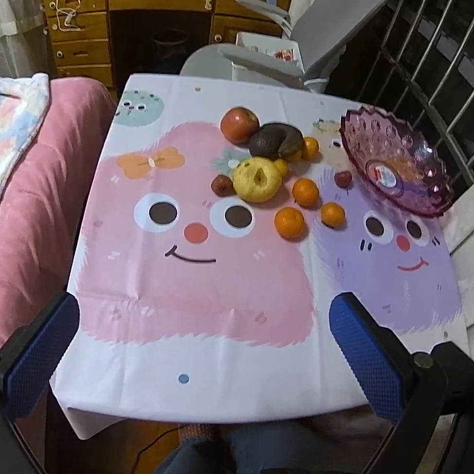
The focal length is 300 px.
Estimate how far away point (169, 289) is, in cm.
37.9
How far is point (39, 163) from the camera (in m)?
0.641
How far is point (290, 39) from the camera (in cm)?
104.2
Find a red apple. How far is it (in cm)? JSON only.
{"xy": [239, 125], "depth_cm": 49.2}
